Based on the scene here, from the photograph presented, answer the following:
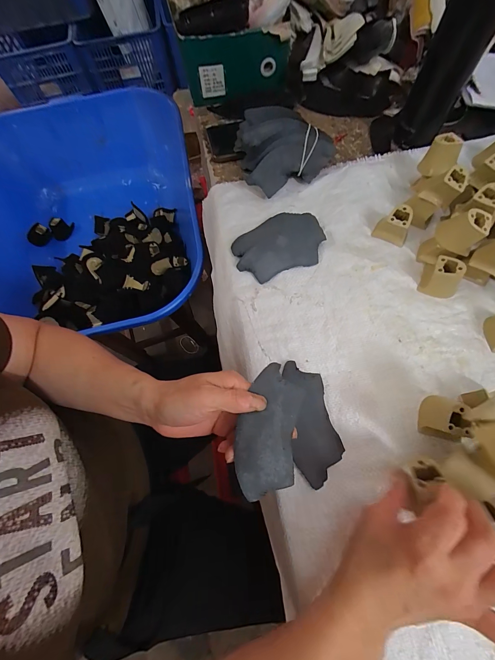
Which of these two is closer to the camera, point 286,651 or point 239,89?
point 286,651

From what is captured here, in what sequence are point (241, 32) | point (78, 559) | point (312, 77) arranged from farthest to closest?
point (312, 77)
point (241, 32)
point (78, 559)

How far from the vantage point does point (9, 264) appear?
0.681 m

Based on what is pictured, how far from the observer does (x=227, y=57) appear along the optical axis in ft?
1.507

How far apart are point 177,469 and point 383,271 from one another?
46.7cm

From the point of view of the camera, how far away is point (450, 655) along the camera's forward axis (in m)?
0.245

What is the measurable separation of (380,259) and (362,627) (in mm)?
373

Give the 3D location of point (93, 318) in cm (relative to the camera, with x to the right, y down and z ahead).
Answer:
(-29.7, -2.2, 55.1)

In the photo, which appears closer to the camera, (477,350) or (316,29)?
(477,350)

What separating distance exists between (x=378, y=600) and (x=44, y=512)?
0.254 meters

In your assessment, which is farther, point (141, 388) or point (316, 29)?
point (316, 29)

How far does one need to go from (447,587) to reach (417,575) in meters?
0.020

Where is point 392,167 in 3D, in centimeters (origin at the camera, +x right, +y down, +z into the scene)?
(22.5, -25.1, 44.1)

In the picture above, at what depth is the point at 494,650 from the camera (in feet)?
0.801

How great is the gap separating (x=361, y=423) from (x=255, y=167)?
1.185 feet

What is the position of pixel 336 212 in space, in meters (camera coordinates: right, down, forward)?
(0.132, -0.174, 0.424)

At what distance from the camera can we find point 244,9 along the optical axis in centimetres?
43.8

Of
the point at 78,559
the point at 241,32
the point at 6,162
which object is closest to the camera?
the point at 78,559

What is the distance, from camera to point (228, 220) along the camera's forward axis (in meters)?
0.419

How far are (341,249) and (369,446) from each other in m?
0.254

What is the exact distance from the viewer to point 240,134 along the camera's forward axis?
43.8 centimetres

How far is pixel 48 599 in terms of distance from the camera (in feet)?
0.655

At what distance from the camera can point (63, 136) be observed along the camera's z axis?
2.285 ft
